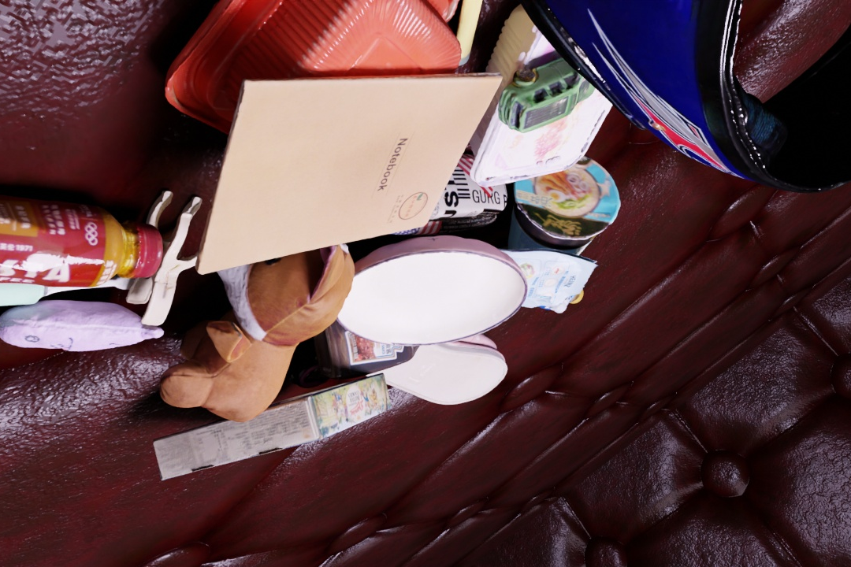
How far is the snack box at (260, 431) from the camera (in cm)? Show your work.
Endpoints: (157, 462), (388, 395)
Real size ≈ 25.0 cm
Size in pixels = √((388 − 157)² + (462 − 395)²) = 241 px
Focal length ≈ 720 px
Depth = focal length × real size ÷ size in pixels = 720 × 25.0 ÷ 241 = 74.7 cm
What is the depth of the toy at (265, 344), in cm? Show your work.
Endpoints: (338, 246), (233, 421)
Real size ≈ 17.7 cm
Size in pixels = √((338 − 233)² + (421 − 246)²) = 204 px
Depth = focal length × real size ÷ size in pixels = 720 × 17.7 ÷ 204 = 62.5 cm
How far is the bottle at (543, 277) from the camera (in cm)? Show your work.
Endpoints: (503, 251), (593, 267)
Real size ≈ 12.0 cm
Size in pixels = √((593 − 503)² + (267 − 251)²) = 91 px
Depth = focal length × real size ÷ size in pixels = 720 × 12.0 ÷ 91 = 94.9 cm
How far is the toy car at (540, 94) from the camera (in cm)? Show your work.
Endpoints: (505, 124), (572, 68)
Real size ≈ 6.8 cm
Size in pixels = √((572 − 505)² + (124 − 68)²) = 87 px
Depth = focal length × real size ÷ size in pixels = 720 × 6.8 ÷ 87 = 56.3 cm
